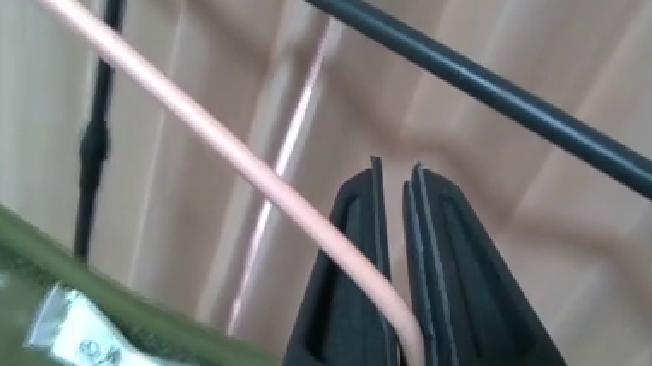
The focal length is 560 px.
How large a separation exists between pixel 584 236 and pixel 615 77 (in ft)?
0.52

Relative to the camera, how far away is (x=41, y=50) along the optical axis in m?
0.86

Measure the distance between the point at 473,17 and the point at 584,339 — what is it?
355 millimetres

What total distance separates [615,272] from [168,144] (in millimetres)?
613

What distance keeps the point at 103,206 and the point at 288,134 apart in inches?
17.67

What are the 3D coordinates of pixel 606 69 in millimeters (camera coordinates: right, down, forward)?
(237, -96, 458)

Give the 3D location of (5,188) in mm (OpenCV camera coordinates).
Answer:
(-594, 12, 1064)

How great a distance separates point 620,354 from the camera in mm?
555

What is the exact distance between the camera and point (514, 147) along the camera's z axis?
531 mm

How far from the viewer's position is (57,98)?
887 mm

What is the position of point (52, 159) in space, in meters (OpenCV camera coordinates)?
(-0.454, -0.038, 0.951)

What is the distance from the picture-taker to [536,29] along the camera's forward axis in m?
0.47

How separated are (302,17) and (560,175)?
31.4 centimetres

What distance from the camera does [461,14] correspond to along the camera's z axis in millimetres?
504

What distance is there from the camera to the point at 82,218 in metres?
0.97

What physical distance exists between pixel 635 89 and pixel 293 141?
0.37 m

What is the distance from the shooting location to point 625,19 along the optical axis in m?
0.44

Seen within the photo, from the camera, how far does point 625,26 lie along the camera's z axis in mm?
438
